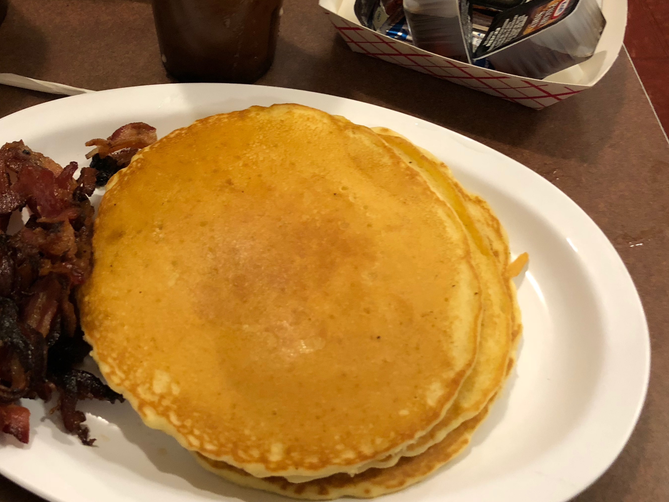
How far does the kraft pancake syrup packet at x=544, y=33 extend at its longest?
Approximately 6.4 centimetres
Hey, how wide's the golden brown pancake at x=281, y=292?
Approximately 15.1 centimetres
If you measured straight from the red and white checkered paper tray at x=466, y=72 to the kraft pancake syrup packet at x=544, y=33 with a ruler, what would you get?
Approximately 4.0 centimetres
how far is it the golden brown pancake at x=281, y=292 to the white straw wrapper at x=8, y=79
Approximately 19.7 centimetres
